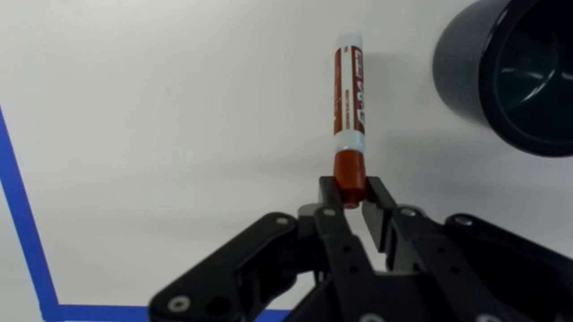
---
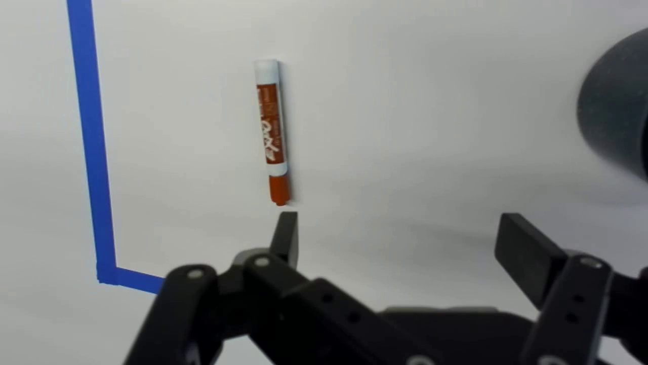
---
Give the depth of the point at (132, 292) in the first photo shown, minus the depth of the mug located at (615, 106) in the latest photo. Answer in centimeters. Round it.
15
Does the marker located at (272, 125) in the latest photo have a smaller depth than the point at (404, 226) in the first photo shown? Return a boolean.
false
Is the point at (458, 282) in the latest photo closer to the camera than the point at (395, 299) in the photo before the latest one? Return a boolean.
false
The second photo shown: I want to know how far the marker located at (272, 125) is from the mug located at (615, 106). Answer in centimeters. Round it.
23
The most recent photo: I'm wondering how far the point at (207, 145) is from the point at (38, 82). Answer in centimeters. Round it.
17
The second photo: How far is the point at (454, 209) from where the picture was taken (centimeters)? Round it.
31
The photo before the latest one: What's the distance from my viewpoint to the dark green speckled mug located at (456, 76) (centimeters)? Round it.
22
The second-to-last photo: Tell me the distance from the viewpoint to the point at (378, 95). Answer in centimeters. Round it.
28
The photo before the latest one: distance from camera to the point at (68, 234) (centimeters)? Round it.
35
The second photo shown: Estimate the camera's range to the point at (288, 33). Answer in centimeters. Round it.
29
